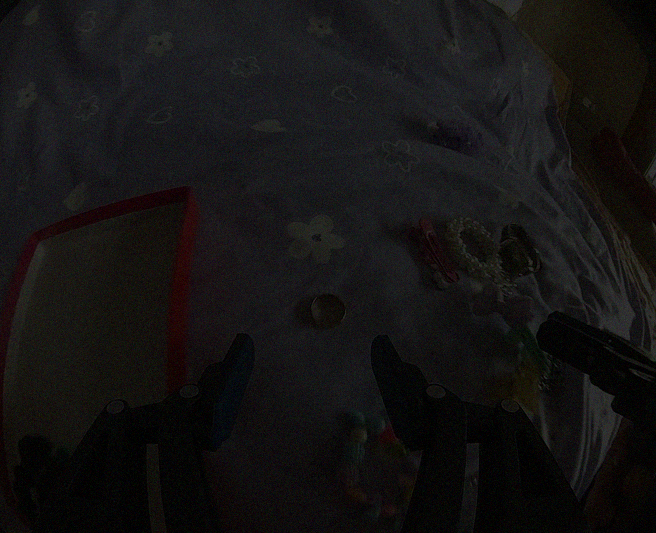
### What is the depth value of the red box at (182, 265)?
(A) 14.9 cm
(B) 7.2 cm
A

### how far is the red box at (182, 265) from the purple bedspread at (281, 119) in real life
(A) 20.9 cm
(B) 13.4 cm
A

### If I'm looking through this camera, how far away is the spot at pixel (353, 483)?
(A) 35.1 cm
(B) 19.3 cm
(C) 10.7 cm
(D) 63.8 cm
C

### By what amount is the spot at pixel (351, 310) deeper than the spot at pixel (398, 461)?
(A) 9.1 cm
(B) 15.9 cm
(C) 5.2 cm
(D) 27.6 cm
C

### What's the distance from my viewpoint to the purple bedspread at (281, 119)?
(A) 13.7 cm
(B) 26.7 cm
B

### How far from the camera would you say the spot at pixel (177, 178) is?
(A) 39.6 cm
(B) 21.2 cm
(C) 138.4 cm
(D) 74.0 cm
B

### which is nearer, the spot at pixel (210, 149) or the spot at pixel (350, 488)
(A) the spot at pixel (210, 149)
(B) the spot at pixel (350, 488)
B

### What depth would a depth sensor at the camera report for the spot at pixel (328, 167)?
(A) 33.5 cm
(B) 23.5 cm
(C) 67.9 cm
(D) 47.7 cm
B

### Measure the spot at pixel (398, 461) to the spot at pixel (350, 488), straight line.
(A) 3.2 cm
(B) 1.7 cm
A

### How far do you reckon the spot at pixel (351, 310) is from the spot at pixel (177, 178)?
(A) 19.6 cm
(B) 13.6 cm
A

